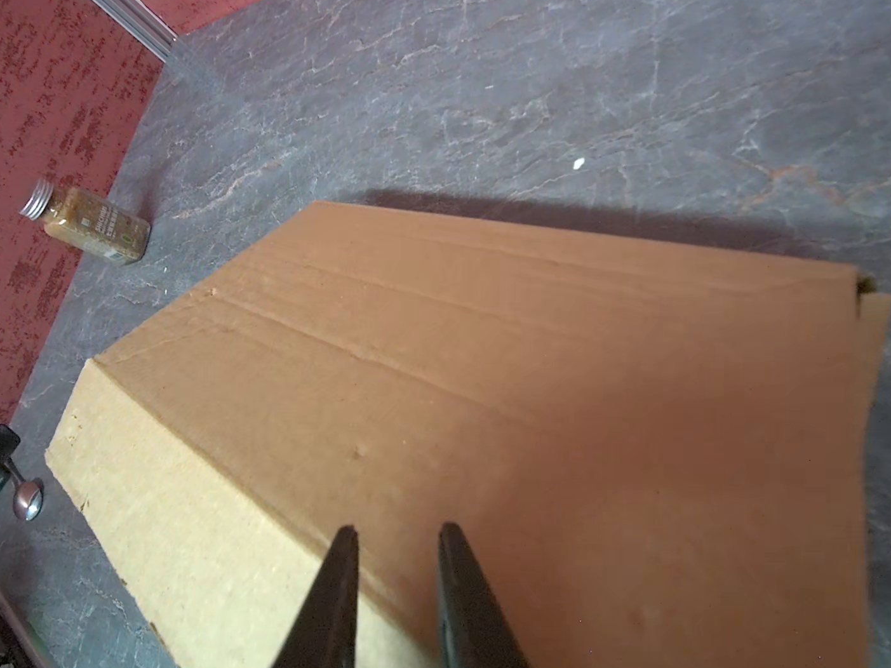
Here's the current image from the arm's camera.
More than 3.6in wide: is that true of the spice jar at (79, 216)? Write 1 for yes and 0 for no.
0

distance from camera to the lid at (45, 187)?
17.3in

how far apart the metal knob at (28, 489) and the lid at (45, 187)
12.0in

